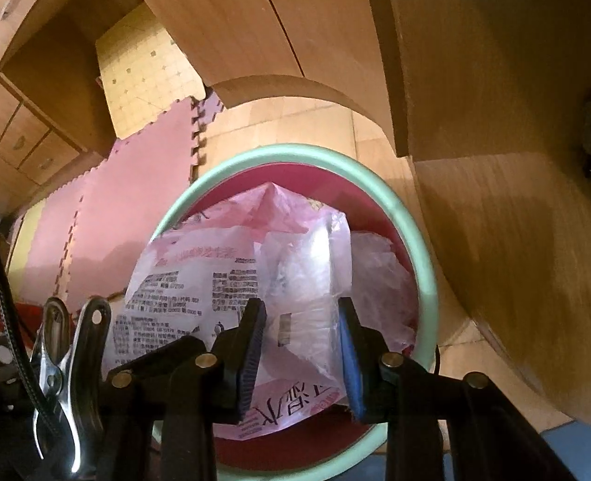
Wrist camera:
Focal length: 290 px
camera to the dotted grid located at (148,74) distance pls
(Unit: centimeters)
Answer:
76.2
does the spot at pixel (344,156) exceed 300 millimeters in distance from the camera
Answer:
no
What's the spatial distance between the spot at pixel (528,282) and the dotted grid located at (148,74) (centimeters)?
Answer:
110.1
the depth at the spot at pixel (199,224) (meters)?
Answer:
0.158
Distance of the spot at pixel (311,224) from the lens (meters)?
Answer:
0.152
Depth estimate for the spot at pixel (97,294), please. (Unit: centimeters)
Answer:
62.0
